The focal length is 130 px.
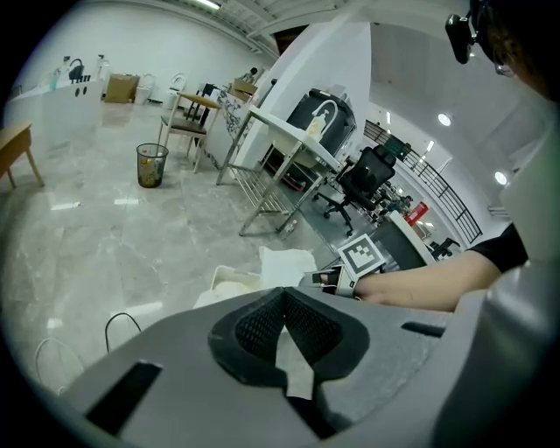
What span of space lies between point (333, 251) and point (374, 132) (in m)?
7.03

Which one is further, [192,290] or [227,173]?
[227,173]

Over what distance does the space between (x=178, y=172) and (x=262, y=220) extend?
3.103 ft

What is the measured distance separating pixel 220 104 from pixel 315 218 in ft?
4.62

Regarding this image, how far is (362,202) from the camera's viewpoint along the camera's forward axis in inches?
50.81

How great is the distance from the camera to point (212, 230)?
33.67 inches

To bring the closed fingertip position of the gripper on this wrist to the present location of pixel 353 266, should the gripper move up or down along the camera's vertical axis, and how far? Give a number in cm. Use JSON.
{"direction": "down", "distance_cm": 2.6}

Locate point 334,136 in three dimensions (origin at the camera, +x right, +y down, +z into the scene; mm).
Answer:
(548, -868, 1165)

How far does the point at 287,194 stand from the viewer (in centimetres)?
125.7

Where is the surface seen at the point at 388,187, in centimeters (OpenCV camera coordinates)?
(473.7, -150.6, 483.3)

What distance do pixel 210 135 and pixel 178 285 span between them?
133.3 cm

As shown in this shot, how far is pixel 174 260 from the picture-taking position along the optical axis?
0.58 meters

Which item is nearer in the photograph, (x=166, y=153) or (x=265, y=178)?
(x=166, y=153)

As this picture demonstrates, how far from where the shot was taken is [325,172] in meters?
0.95

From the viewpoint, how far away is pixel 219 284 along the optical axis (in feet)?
1.97

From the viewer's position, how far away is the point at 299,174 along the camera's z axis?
1403 mm

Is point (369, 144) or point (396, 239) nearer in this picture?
point (396, 239)

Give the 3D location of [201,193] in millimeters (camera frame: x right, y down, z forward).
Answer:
(-684, -240, 1029)

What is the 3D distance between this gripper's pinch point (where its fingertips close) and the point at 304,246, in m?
1.06

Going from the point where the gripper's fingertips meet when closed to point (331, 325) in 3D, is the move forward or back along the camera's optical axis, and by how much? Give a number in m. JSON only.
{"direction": "back", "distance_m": 0.051}

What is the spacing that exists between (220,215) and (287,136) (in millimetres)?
753

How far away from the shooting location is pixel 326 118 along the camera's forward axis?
107.3 cm

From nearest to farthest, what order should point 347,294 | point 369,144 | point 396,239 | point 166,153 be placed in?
point 347,294 → point 396,239 → point 166,153 → point 369,144

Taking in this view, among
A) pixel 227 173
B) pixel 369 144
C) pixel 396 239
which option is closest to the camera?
pixel 396 239

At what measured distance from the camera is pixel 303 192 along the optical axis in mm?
1525

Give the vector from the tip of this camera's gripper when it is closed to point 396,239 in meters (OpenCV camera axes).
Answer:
(0.393, 0.008, 0.260)

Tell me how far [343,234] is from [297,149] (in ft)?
3.58
